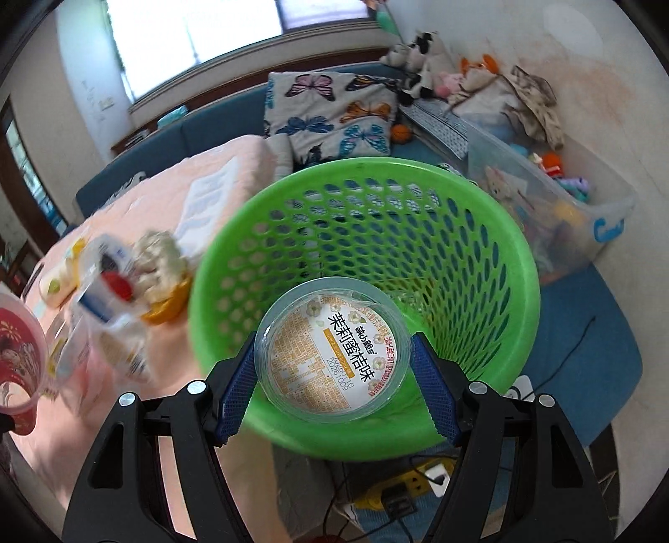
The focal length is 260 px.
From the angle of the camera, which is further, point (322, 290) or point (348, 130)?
point (348, 130)

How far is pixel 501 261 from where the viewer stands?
18.1 centimetres

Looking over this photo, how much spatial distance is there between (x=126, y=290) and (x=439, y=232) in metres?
0.312

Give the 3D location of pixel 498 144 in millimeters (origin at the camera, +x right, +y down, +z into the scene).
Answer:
(326, -252, 401)

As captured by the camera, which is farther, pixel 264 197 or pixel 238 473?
pixel 264 197

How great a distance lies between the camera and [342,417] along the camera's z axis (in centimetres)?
10.1

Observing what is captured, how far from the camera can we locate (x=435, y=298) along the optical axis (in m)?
0.329

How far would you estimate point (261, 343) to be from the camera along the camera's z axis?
0.103 metres

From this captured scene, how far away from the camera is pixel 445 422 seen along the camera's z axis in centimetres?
6.8

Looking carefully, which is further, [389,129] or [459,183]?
[389,129]

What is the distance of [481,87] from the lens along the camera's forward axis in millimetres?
587

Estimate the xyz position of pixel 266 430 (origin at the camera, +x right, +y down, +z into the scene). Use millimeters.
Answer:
(-38, 85, 113)

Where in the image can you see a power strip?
(422, 480)

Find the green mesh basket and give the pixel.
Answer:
(418, 226)

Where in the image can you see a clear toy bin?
(555, 201)

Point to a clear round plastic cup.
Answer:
[332, 353]

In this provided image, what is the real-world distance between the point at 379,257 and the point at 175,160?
4.282ft

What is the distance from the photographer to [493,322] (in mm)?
174

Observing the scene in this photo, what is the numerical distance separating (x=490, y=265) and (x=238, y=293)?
0.753 ft

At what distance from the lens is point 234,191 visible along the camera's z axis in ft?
1.023

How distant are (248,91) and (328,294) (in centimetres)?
127.3
